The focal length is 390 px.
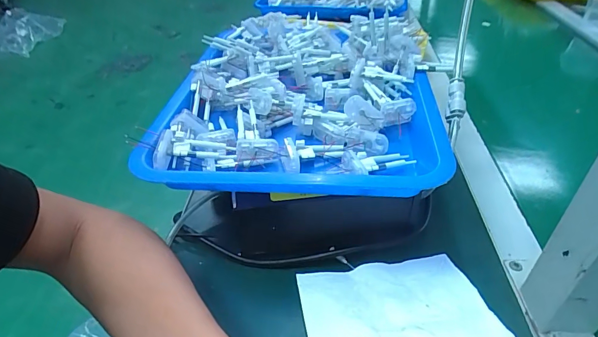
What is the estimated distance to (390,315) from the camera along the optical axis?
29.1 cm

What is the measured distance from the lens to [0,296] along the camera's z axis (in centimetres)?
114.8

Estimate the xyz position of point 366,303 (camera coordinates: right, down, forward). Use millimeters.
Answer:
(53, 105, 304)

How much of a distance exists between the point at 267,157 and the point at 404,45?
209 mm

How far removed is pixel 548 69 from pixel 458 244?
1.058m

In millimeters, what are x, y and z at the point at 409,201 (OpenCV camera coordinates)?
(100, 30, 354)

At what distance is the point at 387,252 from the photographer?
1.120 feet

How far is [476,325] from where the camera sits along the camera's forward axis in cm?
27.5

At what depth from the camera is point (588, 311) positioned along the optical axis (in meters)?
0.265

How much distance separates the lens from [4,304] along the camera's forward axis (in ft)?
3.730

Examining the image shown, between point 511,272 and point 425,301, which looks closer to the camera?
point 425,301

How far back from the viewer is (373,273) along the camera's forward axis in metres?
0.329

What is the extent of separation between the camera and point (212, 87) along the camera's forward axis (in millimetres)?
414

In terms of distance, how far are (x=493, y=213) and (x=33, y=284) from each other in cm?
129.9

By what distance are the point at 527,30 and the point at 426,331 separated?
1041 mm

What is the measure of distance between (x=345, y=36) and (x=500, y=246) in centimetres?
30.1

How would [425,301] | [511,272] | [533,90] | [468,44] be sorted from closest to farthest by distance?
[425,301] → [511,272] → [468,44] → [533,90]

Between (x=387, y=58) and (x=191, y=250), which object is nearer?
(x=191, y=250)

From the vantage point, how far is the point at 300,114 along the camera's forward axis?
370 mm

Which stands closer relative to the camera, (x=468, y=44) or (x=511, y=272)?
(x=511, y=272)

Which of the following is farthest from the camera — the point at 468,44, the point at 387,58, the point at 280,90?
the point at 468,44

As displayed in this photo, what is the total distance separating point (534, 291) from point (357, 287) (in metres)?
0.132

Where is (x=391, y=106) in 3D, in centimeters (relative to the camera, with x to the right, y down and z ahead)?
(8.6, -5.8, 36.5)
